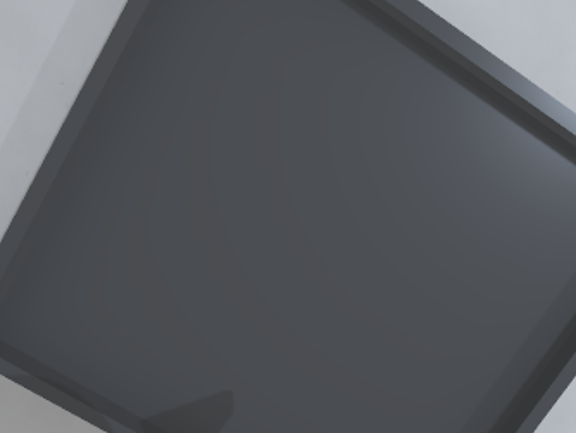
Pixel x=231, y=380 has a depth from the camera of 282 mm.
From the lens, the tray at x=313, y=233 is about 275 mm away.
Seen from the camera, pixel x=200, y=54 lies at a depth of 273 mm.
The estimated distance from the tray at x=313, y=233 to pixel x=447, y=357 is 92 mm.
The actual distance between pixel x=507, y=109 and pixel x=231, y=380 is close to 186 mm.
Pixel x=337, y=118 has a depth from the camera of 271 mm.
